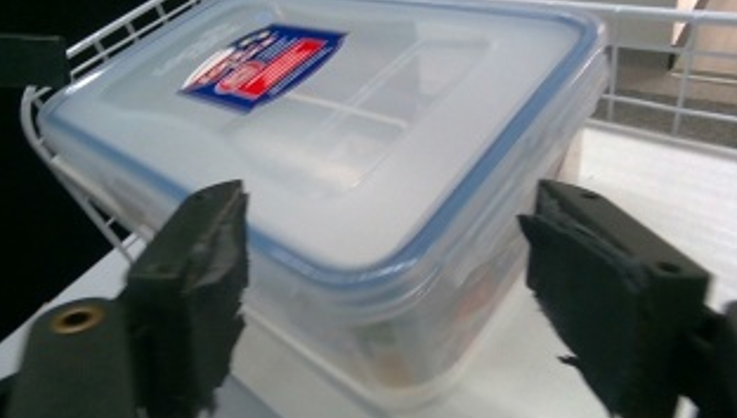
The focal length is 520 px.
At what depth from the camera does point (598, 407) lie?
321mm

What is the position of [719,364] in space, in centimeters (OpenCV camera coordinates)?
(4.6, 2.0, 6.9)

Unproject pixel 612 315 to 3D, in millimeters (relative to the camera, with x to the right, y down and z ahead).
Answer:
(37, 16, 80)

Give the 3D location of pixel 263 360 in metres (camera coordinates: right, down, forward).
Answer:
(-0.082, 0.117, 0.400)

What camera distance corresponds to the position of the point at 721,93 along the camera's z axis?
1.50 m

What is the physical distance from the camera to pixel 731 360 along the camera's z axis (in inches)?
2.64

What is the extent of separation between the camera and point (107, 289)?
518 millimetres

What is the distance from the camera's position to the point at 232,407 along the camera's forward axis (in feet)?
1.29

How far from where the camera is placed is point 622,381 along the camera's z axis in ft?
0.26

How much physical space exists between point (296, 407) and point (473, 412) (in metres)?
0.12

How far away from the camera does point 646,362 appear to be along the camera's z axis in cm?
7.6

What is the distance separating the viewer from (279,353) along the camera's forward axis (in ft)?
1.31

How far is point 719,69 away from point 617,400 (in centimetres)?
183.6

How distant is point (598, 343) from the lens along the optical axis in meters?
0.08
